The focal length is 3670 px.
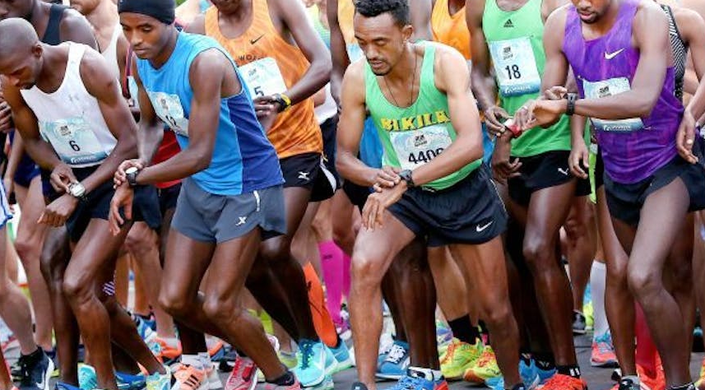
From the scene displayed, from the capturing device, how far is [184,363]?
1898 centimetres

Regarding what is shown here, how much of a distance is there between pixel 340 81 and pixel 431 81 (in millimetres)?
2928

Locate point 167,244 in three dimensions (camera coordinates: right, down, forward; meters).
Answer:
(-0.87, 0.23, 17.23)

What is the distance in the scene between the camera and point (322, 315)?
19.9 m

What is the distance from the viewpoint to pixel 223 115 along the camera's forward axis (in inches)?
665

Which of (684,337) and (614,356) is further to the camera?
(614,356)

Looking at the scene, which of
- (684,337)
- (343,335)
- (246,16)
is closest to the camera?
(684,337)

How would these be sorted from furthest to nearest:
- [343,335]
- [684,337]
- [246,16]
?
1. [343,335]
2. [246,16]
3. [684,337]

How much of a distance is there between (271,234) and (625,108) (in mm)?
2442

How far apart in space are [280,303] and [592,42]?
3.29m

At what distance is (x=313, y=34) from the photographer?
61.0 ft

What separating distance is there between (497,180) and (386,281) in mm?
1359

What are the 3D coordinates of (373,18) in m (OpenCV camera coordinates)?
(0.09, -0.77, 16.00)

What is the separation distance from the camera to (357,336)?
54.8 ft

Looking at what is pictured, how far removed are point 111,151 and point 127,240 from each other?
222 centimetres

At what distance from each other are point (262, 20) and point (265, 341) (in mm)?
2115

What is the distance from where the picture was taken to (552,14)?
53.9 ft

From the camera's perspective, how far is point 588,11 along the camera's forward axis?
1570cm

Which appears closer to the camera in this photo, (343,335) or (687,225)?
(687,225)

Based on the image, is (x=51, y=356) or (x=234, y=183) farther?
(x=51, y=356)

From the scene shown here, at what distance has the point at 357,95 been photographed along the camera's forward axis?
16.7m

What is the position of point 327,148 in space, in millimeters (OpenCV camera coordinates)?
(-137, -258, 20396)

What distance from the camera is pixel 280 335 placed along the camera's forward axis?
2026 cm
